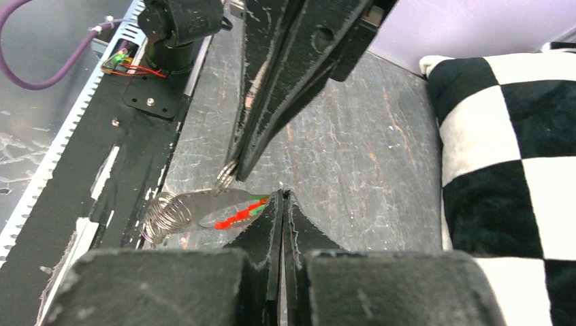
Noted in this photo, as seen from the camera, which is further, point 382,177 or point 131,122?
point 382,177

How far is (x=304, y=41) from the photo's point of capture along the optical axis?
0.372ft

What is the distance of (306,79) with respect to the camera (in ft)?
0.402

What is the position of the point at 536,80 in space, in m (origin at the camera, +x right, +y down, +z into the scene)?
(0.427, -0.141, 0.503)

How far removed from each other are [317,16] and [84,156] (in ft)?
1.171

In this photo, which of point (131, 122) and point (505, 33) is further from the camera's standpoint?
point (505, 33)

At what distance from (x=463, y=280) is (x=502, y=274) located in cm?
50.6

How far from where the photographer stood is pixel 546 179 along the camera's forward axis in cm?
43.1

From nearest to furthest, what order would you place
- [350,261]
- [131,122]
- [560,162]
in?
[350,261], [131,122], [560,162]

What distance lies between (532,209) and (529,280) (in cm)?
10.0

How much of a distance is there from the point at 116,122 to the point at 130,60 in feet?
0.343

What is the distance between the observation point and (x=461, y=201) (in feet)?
1.673

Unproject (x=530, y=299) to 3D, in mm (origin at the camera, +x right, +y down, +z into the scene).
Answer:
(323, 183, 391)

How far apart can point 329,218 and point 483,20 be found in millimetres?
578

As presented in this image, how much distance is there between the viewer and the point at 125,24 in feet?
1.456

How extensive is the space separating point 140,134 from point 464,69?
605 mm

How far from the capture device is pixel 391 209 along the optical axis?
0.522 m

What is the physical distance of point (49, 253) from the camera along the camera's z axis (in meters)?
0.304

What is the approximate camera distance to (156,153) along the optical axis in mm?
390

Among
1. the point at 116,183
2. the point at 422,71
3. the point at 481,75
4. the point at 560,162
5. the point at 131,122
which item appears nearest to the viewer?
the point at 116,183

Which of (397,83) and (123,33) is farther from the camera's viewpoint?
(397,83)

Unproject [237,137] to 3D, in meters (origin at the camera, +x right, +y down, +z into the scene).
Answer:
(-0.024, -0.012, 0.141)

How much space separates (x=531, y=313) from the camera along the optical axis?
15.18 inches
